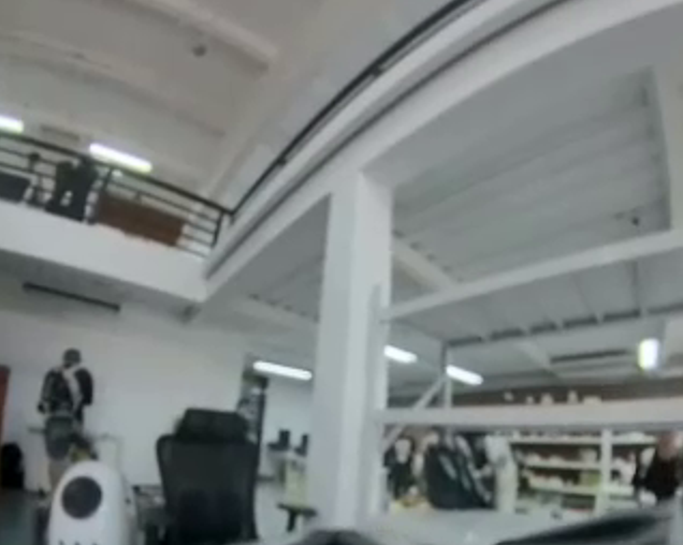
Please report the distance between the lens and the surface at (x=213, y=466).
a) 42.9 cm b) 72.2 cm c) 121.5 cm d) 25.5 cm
c
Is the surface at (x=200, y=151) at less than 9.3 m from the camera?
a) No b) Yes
b
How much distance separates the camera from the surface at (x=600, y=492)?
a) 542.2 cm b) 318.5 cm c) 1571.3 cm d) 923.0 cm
b
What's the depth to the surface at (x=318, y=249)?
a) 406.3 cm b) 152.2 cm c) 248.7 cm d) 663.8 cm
c
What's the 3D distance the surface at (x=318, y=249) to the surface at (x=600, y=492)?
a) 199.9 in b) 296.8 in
a
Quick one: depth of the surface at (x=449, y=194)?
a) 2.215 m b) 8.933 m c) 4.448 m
a
